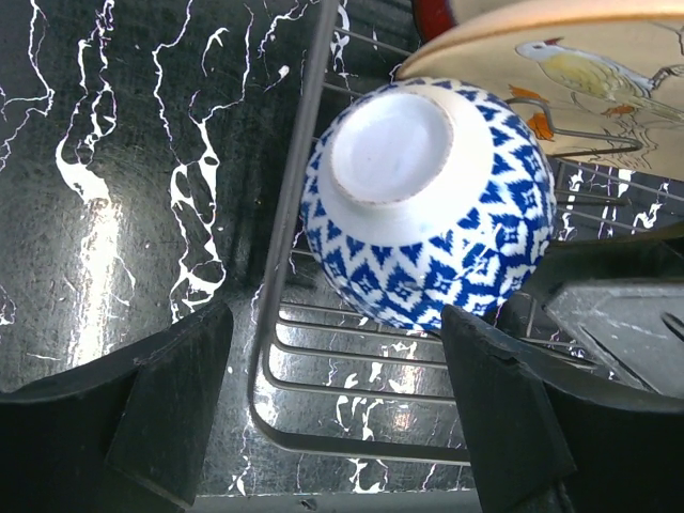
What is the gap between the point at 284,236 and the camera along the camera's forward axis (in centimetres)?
24.6

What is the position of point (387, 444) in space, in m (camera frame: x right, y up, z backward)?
(0.030, -0.126, -0.285)

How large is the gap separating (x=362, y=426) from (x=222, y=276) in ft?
0.448

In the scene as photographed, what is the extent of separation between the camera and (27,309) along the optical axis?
0.211 meters

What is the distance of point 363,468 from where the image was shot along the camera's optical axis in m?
0.282

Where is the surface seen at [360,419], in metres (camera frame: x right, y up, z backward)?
(0.011, -0.106, -0.276)

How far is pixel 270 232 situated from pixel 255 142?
0.051m

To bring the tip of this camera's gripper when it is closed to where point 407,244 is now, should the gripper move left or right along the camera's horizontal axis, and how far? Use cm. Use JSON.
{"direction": "right", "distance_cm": 2.5}

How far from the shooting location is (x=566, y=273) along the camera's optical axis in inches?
6.87

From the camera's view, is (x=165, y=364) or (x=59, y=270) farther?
(x=59, y=270)

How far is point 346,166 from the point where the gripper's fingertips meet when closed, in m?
0.054

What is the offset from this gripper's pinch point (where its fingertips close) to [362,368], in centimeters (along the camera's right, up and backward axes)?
(1.4, -5.1, -12.3)

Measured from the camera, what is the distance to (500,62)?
146 mm

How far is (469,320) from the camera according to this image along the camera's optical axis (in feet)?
0.415

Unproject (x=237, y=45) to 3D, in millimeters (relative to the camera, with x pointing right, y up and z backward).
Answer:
(-58, 117, -225)

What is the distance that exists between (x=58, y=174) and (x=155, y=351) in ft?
0.535

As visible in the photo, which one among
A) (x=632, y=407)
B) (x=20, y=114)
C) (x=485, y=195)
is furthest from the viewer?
(x=20, y=114)

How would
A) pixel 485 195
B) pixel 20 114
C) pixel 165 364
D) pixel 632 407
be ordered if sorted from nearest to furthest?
pixel 632 407
pixel 165 364
pixel 485 195
pixel 20 114

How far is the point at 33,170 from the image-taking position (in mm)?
204

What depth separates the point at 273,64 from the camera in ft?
0.760

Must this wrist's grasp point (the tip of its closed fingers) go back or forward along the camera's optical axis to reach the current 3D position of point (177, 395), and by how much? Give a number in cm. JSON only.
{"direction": "back", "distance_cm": 5.0}

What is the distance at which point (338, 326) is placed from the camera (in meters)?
0.239

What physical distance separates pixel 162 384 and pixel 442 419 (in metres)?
0.248

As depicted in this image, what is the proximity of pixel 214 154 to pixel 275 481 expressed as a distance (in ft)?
0.669

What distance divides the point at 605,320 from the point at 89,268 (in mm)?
234

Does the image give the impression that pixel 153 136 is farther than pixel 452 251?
Yes

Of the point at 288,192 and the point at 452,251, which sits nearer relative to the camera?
the point at 452,251
